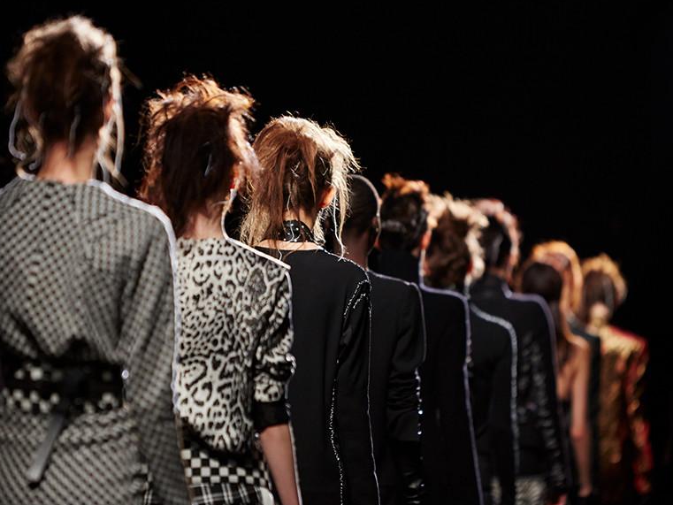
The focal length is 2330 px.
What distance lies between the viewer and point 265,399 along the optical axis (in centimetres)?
523

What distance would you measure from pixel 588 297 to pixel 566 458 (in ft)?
15.3

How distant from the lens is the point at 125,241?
14.4ft

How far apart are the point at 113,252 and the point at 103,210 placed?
9 centimetres

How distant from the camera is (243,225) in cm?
685

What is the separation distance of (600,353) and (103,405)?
9409mm

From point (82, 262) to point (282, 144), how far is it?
7.98 ft

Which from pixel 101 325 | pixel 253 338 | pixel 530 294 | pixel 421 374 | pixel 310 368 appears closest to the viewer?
pixel 101 325

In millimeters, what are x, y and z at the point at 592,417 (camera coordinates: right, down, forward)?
(1508, 976, 13781)

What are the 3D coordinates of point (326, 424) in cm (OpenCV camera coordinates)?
(-3, 48, 646)

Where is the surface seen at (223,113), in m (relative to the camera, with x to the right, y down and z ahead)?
(-0.26, -0.32, 5.40)

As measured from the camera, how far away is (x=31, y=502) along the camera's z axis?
419 centimetres

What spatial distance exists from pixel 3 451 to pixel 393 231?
430 cm

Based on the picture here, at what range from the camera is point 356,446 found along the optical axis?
6.59 m

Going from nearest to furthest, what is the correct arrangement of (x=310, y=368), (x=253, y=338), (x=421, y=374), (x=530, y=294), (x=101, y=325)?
(x=101, y=325), (x=253, y=338), (x=310, y=368), (x=421, y=374), (x=530, y=294)

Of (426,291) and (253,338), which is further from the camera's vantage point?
(426,291)

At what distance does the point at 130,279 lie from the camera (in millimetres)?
4391

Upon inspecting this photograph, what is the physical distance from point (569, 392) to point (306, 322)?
7013 millimetres

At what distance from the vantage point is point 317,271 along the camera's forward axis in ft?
21.4

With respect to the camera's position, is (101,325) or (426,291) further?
(426,291)

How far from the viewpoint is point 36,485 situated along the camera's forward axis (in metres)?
4.20

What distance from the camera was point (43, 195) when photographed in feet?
14.4
